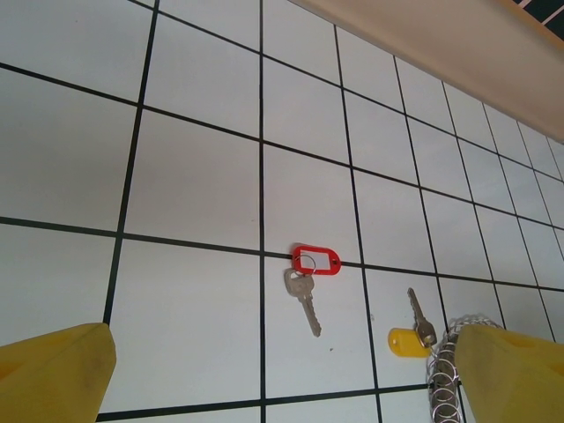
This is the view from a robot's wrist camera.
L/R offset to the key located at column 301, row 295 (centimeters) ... right: 1.4
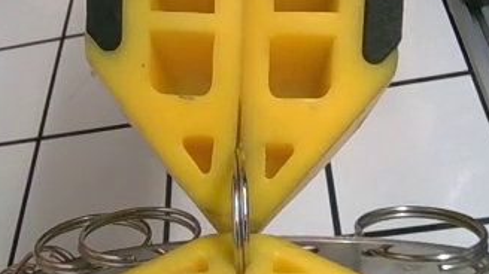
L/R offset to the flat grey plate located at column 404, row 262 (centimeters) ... right: 8.2
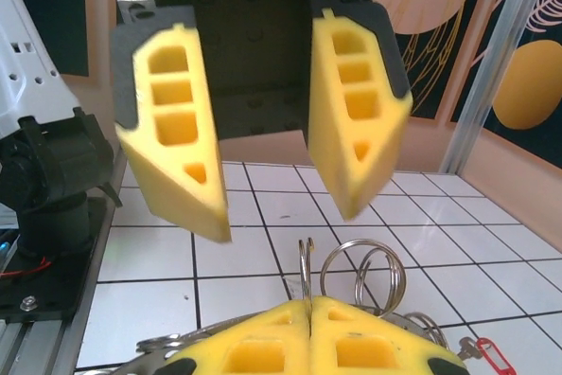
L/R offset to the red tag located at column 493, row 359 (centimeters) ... right: 20.0
